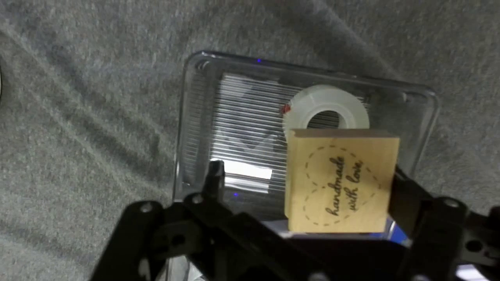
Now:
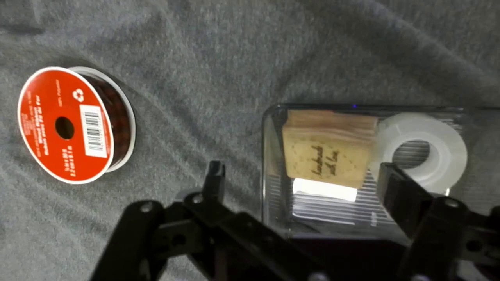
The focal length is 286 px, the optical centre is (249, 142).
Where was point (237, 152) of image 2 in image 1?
[131, 113]
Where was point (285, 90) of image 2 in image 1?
[186, 46]
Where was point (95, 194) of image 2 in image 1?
out of view
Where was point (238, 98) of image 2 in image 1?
[132, 50]
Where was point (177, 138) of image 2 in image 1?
[57, 93]
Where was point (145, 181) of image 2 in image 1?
[17, 145]
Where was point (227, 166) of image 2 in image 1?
[120, 128]
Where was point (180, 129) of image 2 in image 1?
[58, 81]
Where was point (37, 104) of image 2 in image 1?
out of view
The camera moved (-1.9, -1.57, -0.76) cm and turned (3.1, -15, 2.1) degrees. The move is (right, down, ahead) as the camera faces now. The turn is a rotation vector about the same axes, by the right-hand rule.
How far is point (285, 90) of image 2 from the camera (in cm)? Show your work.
In image 1: (186, 46)
Lens distortion: small
Without the rotation = (186, 46) rotated by (-3.1, 15, -2.1) degrees = (259, 66)
Parallax in x = 259 - 285 = -26 px
Pixels from centre = 259 - 249 = 10 px
Depth = (focal length × move right - pixels from centre × move ahead) / parallax = (286 × (-1.9) - 10 × (-0.76)) / (-26) = (-543.4 - (-7.6)) / (-26) = -535.8 / (-26) = 20.6 cm
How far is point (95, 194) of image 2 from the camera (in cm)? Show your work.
In image 1: out of view, so can't triangulate
Depth by eye ≈ 28.6 cm
